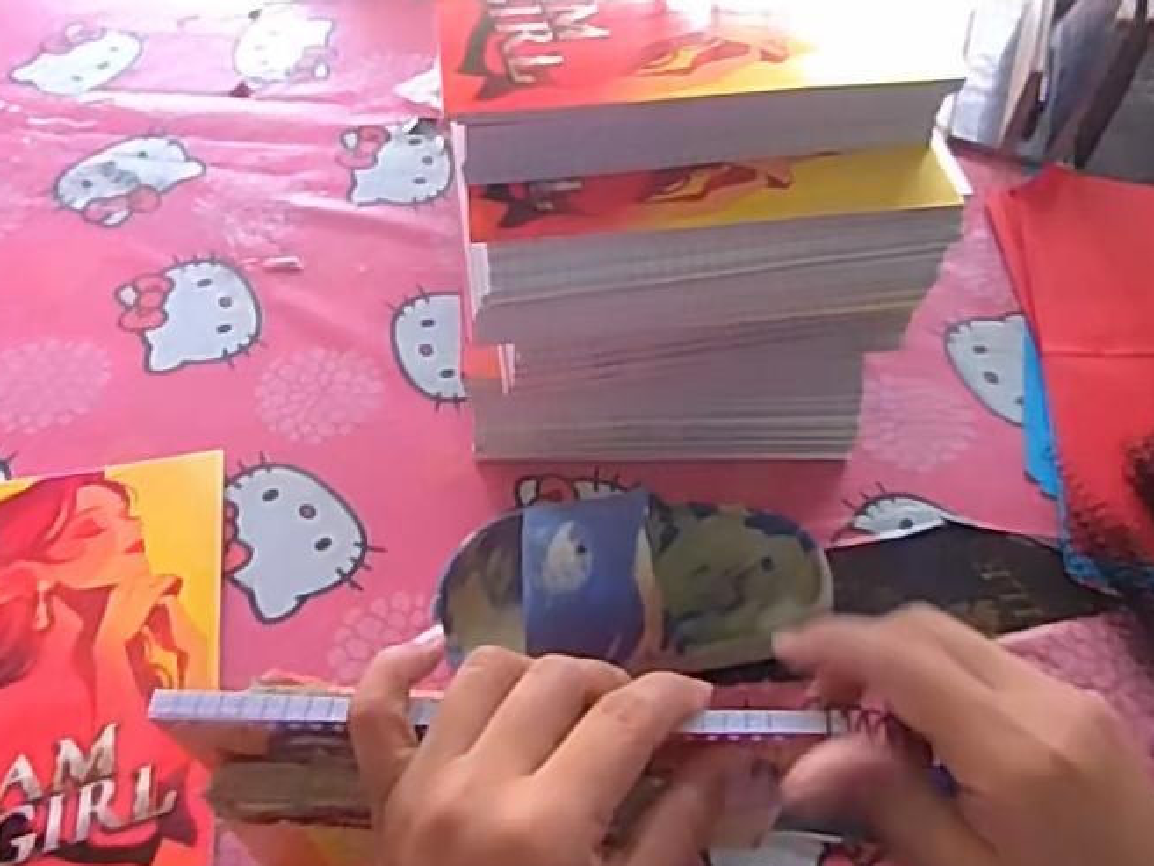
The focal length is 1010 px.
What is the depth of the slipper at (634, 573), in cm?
45.1
